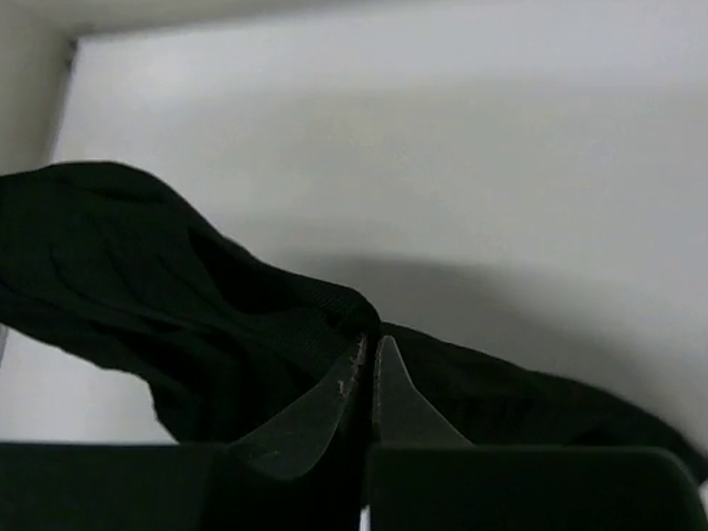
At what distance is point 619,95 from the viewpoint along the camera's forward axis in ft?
1.475

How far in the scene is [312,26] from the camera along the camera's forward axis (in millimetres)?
615

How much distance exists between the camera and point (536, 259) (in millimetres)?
458

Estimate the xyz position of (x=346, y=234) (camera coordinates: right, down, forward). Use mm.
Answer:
(-6, -30, 548)

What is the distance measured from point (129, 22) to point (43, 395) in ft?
1.606

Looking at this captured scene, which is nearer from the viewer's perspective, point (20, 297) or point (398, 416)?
point (398, 416)

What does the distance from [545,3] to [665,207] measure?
216mm

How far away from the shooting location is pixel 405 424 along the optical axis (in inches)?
3.40

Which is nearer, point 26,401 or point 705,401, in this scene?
point 705,401

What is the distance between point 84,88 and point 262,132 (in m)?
0.324

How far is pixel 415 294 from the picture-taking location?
1.651 ft

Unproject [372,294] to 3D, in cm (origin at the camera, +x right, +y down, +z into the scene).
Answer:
(1.8, 2.7, 52.4)

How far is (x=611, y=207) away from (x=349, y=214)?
0.238m

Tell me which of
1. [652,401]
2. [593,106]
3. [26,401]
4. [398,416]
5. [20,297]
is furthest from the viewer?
[26,401]

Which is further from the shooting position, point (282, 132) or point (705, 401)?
point (282, 132)

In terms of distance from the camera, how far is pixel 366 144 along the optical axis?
1.825ft

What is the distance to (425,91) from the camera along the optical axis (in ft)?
1.756

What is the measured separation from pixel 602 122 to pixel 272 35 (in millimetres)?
377

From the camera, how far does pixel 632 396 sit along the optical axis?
1.332ft

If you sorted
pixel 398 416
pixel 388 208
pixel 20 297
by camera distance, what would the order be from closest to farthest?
pixel 398 416
pixel 20 297
pixel 388 208

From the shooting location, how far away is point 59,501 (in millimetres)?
33

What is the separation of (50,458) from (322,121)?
1.884 ft

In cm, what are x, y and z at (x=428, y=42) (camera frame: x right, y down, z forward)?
(7.3, -21.6, 54.3)
